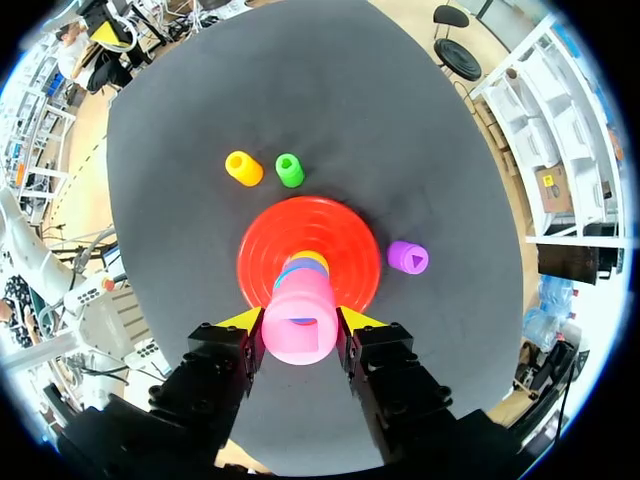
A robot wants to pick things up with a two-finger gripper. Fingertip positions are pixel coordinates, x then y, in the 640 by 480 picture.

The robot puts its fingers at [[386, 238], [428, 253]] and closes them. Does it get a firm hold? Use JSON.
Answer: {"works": true}

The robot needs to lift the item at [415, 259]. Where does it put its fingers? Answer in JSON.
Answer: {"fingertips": [[397, 278], [410, 234]]}

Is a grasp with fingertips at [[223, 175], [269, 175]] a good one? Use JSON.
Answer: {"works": true}

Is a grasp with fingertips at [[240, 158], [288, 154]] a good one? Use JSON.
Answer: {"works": false, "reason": "finger_hits_object"}

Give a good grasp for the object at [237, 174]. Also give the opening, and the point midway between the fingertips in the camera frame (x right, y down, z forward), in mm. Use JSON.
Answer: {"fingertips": [[233, 187], [260, 155]], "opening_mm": 50, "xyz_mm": [-72, -74, 237]}

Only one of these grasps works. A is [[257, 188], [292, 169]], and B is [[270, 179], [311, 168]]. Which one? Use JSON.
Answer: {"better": "B", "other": "finger_hits_object"}

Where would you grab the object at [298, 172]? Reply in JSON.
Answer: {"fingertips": [[272, 181], [309, 165]]}

